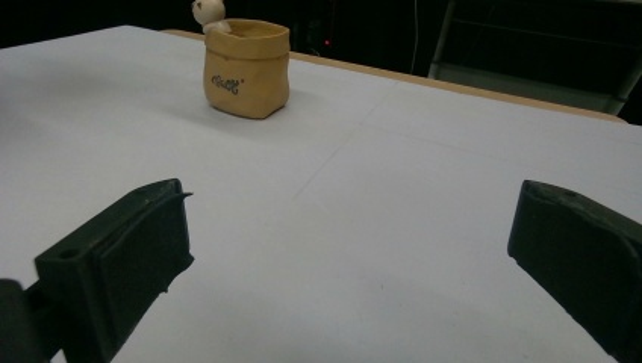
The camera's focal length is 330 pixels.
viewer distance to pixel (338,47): 80.4 in
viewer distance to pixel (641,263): 2.4 in
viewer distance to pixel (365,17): 68.2 in
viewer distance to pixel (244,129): 12.0 in
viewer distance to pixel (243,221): 8.1 in
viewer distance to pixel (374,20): 65.3 in
